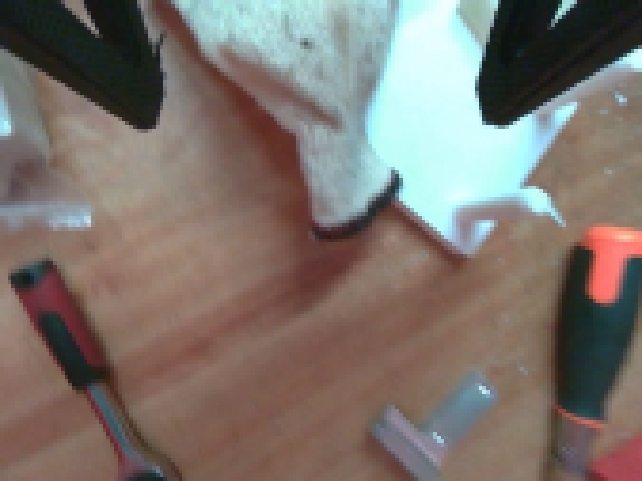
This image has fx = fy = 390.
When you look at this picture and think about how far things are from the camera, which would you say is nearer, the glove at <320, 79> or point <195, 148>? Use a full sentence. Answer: Looking at the glove at <320, 79> and point <195, 148>, what sits nearer the lens is the glove at <320, 79>.
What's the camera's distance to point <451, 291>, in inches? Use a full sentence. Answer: Point <451, 291> appears at a camera distance of 9.4 inches.
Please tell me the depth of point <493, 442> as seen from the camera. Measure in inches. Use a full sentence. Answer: The estimated depth of point <493, 442> from the camera is 9.7 inches.
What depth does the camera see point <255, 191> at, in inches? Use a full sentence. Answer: As far as I can tell, point <255, 191> is 8.5 inches from the camera.
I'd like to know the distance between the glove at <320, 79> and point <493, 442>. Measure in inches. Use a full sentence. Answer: Taking depth into account, the glove at <320, 79> and point <493, 442> are 9.4 inches apart.
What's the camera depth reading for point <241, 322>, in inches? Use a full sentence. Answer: From the viewpoint of this photo, point <241, 322> is 8.5 inches away.
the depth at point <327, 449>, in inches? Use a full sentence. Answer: Point <327, 449> appears at a camera distance of 8.9 inches.
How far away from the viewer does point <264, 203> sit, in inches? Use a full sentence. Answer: Point <264, 203> has a depth from the camera of 8.5 inches.
